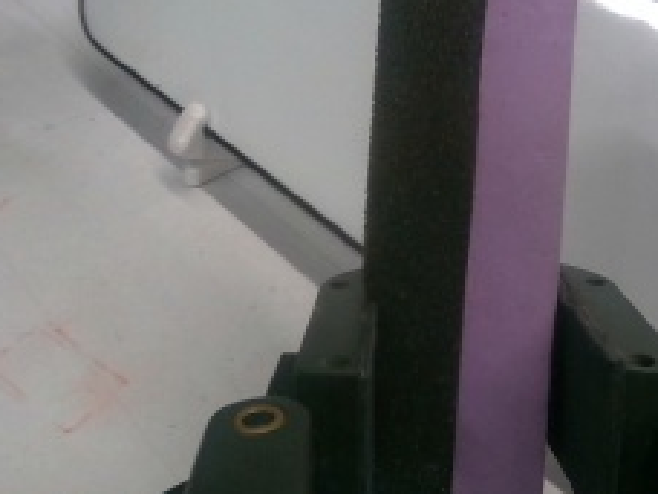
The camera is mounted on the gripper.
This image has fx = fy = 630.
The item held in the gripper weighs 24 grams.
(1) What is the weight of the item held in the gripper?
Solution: 24 grams
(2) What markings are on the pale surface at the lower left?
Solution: It has faint, smudged red lines on it.
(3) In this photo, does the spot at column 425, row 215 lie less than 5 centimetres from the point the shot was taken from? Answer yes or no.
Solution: No.
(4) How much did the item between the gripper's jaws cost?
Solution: I can't tell its price from the photo.
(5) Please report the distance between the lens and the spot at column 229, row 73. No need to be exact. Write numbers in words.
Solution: Twenty-six centimetres.
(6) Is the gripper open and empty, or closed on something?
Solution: Closed on something
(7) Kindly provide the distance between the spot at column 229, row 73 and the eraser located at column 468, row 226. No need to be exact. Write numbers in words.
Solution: Nineteen centimetres.
